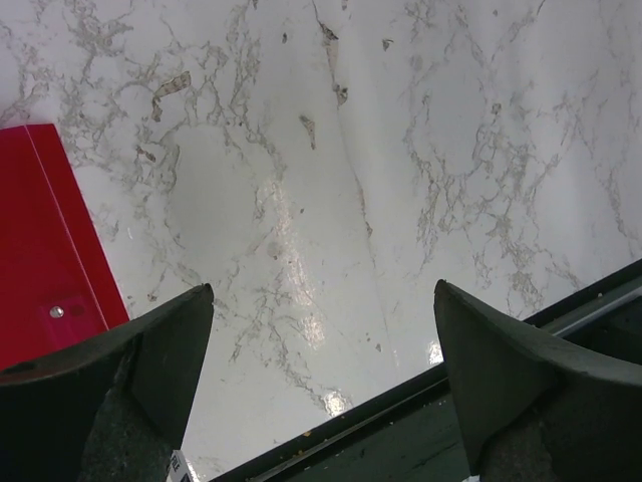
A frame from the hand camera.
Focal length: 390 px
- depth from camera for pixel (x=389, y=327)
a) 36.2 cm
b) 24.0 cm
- a)
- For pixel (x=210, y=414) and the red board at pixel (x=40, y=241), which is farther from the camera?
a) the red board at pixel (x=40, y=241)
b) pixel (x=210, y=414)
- b)
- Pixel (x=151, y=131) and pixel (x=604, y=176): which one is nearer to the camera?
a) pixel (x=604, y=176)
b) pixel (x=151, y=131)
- b)
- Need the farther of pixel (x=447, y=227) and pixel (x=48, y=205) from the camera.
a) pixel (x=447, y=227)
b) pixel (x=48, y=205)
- a)
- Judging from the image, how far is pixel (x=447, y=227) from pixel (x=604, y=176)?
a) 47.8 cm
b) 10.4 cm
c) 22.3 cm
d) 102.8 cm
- c)
